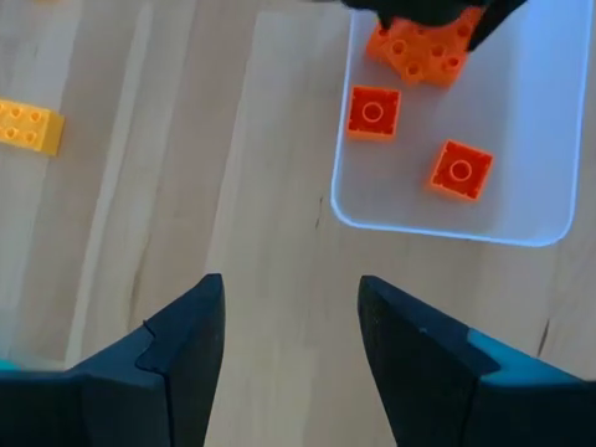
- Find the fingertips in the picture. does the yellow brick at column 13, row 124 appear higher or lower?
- Higher
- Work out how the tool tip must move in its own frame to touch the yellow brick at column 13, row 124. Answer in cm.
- Left: 19.4 cm / up: 2.6 cm / forward: 21.3 cm
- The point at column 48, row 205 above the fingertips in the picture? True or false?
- True
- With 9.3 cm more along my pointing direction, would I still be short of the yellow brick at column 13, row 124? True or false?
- True
